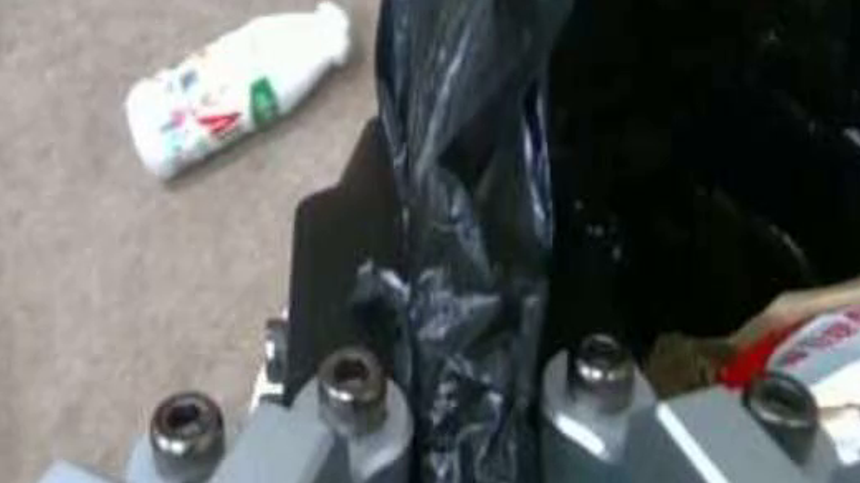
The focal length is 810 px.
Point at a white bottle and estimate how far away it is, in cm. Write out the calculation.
Location: (235, 90)
Endpoints: (130, 143), (351, 23)
Span in the image = sqrt((351 - 130)**2 + (143 - 23)**2) = 251 px
Physical span ~ 15.2 cm
Depth = focal length * physical span / span in the image = 810 * 15.2 / 251 = 49.1 cm
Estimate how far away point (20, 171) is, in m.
0.567
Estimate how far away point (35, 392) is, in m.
0.489
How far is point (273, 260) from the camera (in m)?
0.503
